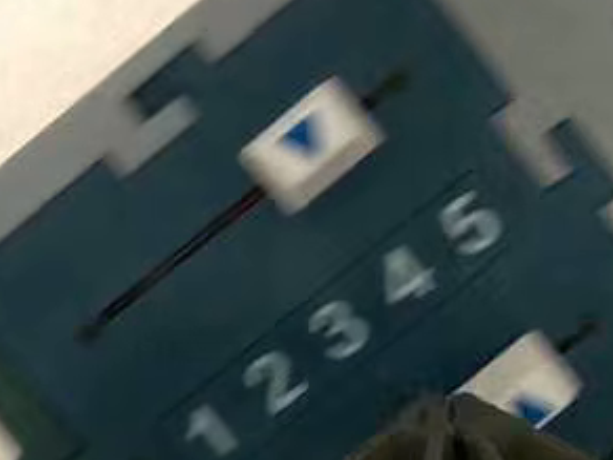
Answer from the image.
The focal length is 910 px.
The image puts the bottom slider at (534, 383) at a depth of 147mm.
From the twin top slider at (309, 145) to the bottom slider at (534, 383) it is 54mm.
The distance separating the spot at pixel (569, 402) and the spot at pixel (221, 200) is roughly 72mm.
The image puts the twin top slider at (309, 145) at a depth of 146mm.
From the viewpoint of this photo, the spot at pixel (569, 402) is 159mm away.
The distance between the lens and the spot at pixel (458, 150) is 160mm.
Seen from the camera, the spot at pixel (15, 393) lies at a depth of 166mm.
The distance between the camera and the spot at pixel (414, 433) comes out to 116mm.
